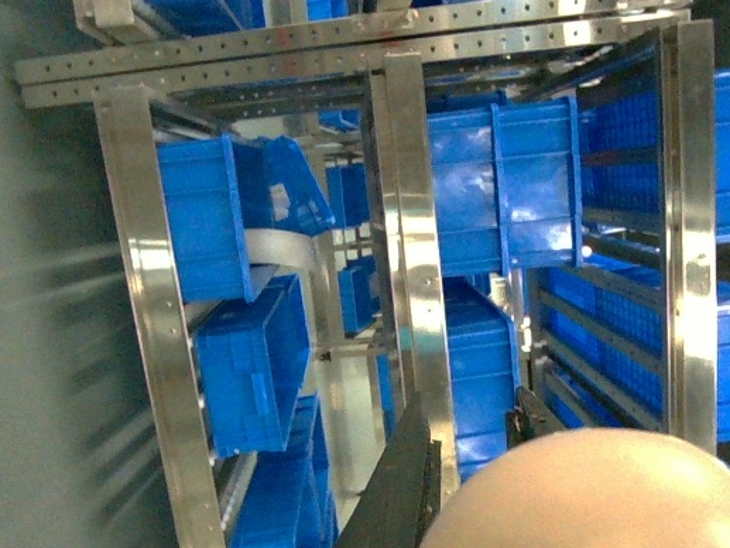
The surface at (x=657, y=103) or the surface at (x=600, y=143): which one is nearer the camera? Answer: surface at (x=657, y=103)
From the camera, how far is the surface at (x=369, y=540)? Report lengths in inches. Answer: 2.6
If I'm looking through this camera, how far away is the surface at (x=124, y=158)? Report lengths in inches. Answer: 46.7
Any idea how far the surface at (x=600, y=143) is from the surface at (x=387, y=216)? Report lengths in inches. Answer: 27.9
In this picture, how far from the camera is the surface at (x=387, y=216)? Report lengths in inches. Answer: 45.0
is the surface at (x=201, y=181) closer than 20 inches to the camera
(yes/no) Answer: no
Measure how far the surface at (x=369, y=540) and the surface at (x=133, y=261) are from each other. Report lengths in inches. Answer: 48.5
